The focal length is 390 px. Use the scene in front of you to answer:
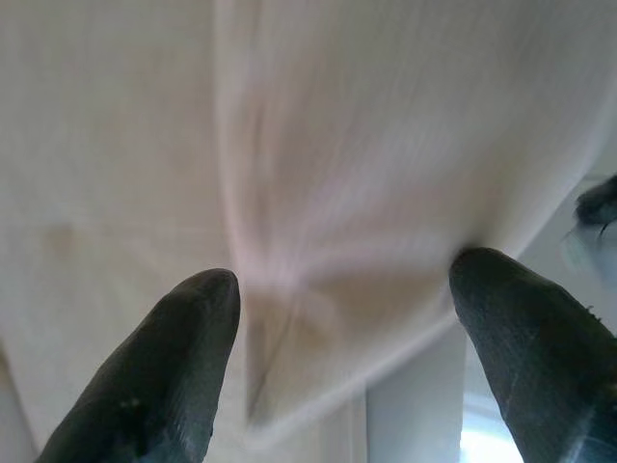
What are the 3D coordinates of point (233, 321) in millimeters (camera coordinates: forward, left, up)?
(86, 17, -19)

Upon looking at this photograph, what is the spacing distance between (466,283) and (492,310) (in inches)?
0.44

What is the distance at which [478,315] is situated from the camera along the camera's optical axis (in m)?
0.084

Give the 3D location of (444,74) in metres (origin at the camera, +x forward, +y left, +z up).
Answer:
(0.076, -0.027, 0.032)

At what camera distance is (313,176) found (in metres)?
0.093

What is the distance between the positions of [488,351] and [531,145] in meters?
0.046

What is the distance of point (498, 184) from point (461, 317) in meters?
0.033

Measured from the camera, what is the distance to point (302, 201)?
0.097 m

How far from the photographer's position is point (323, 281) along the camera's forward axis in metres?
0.103

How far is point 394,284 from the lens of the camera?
0.098 m

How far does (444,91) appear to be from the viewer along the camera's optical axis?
77 mm

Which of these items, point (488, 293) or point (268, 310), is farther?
point (268, 310)

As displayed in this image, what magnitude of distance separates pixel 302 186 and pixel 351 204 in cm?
1.3

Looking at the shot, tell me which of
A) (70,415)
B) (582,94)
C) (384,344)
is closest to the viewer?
(70,415)

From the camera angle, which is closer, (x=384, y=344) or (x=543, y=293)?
(x=543, y=293)

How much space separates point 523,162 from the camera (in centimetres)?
8.6

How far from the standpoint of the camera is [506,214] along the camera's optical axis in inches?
3.65

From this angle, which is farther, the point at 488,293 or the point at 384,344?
the point at 384,344

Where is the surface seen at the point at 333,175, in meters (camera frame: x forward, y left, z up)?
(0.092, -0.006, 0.014)

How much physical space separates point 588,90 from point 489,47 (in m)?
0.024

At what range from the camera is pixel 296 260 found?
105mm

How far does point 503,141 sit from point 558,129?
0.013 m

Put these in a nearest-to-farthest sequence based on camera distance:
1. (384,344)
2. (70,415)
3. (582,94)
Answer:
(70,415)
(582,94)
(384,344)
